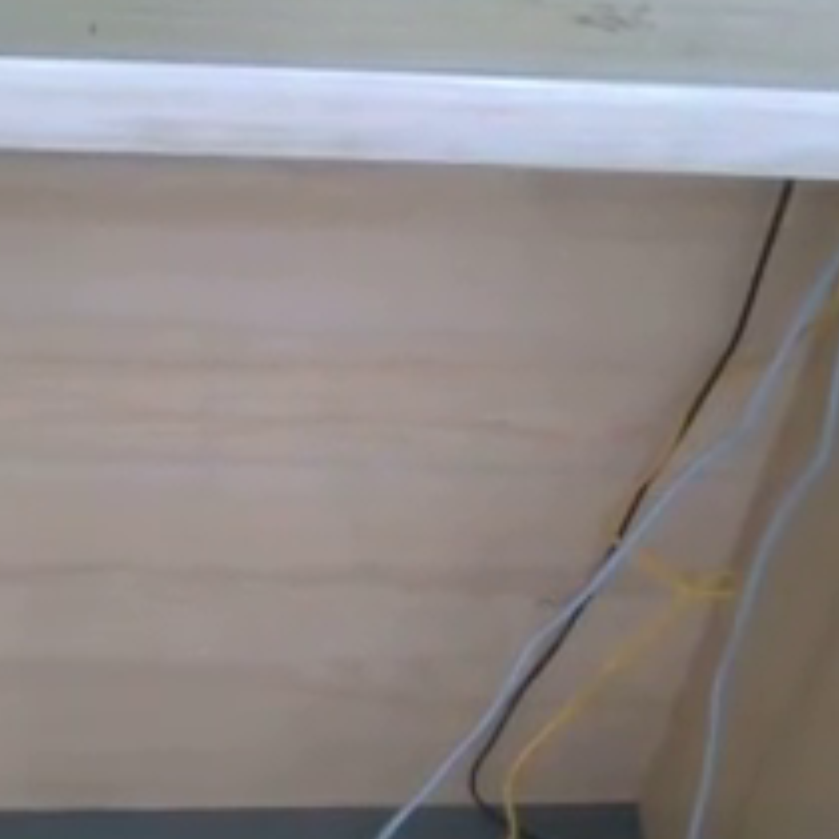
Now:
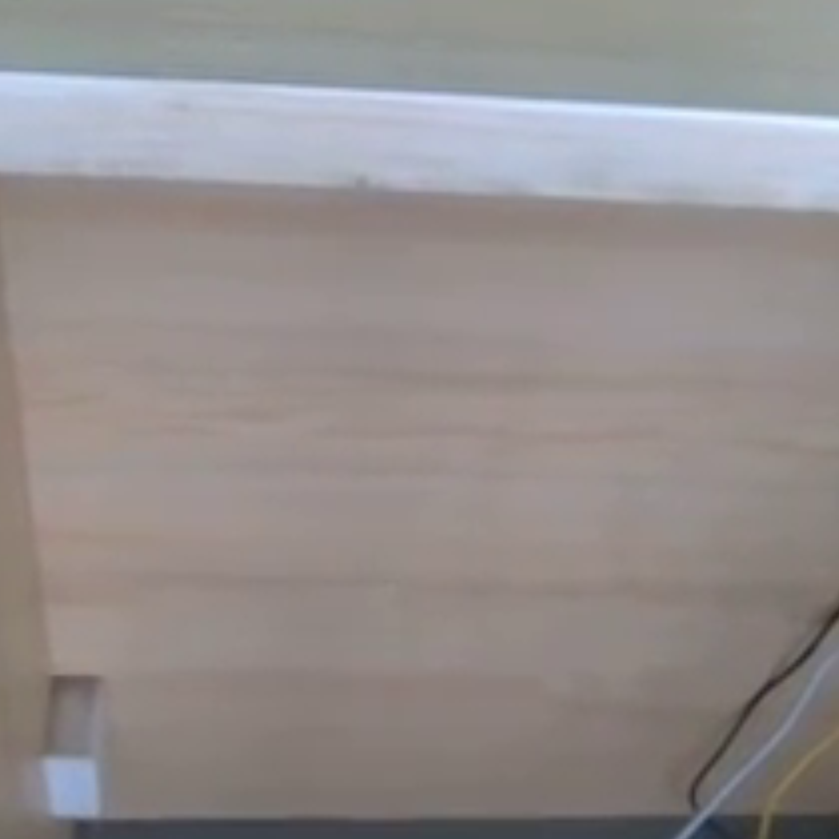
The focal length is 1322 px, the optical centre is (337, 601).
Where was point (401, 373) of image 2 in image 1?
[81, 358]
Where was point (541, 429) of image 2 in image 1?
[236, 413]
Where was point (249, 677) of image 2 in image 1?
[4, 662]
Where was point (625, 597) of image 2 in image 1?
[363, 582]
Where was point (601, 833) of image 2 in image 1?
[386, 821]
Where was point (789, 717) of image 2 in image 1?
[558, 704]
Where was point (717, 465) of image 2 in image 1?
[423, 448]
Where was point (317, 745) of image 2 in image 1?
[88, 731]
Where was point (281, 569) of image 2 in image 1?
[9, 554]
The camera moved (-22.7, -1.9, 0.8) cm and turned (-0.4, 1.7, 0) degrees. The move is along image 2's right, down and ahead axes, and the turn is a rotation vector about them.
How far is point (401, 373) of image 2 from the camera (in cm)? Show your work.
In image 1: (81, 358)
Lens distortion: small
Without the rotation = (81, 358) rotated by (0.4, -1.7, 0) degrees = (40, 347)
Disparity in x = 40 − 401 = -361 px
Pixels from centre = 40 − 337 = -297 px
Depth = (focal length × move right − pixels from centre × move ahead) / disparity = (1322 × (-22.7) − (-297) × 0.8) / (-361) = (-30009.4 − (-237.6)) / (-361) = -29771.8 / (-361) = 82.5 cm
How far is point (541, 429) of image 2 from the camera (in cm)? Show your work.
In image 1: (236, 413)
Lens distortion: small
Without the rotation = (236, 413) rotated by (0.4, -1.7, 0) degrees = (196, 403)
Disparity in x = 196 − 541 = -345 px
Pixels from centre = 196 − 337 = -141 px
Depth = (focal length × move right − pixels from centre × move ahead) / disparity = (1322 × (-22.7) − (-141) × 0.8) / (-345) = (-30009.4 − (-112.8)) / (-345) = -29896.6 / (-345) = 86.7 cm
